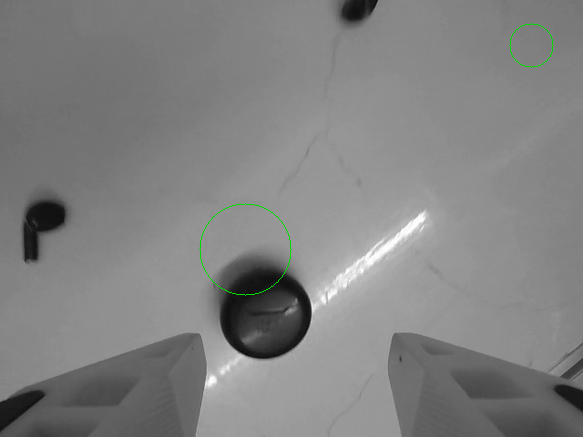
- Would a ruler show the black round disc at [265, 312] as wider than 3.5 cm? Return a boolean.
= true
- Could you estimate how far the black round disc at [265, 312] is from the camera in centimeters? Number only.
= 18.4
